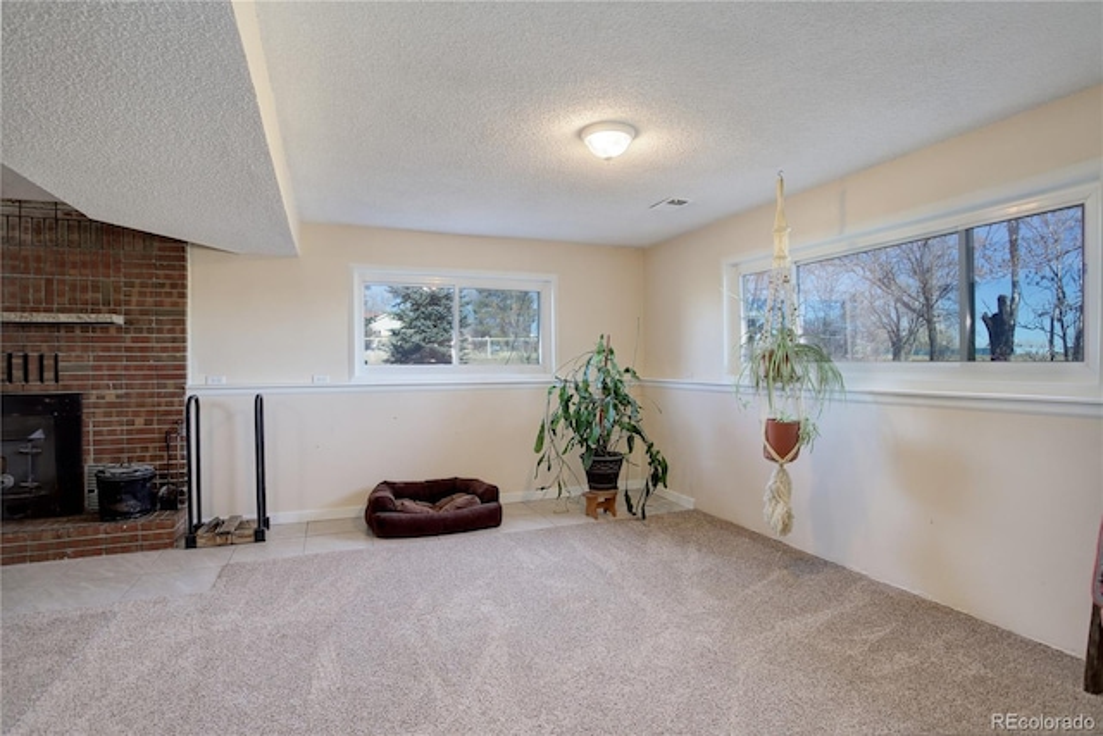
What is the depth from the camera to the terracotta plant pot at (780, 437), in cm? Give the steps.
Opposite edges: (778, 419), (778, 463)
Real size across the line of sight ≈ 23.3 cm
Size in pixels = 463 − 419 = 44 px
Focal length ≈ 550 px
Depth = focal length × real size / size in pixels = 550 × 23.3 / 44 = 291.2 cm
